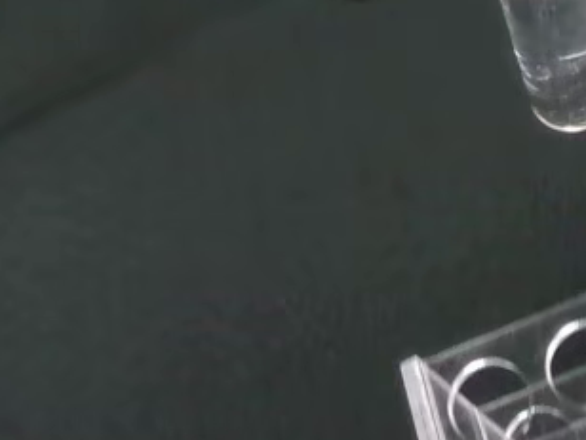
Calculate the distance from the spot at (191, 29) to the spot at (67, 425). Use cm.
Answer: 16.5
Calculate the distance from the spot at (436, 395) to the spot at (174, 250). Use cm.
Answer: 16.8
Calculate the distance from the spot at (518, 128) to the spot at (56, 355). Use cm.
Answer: 18.6
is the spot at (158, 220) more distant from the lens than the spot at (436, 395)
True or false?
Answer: True.
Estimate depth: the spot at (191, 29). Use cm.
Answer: 47.3
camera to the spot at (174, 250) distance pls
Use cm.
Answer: 42.5
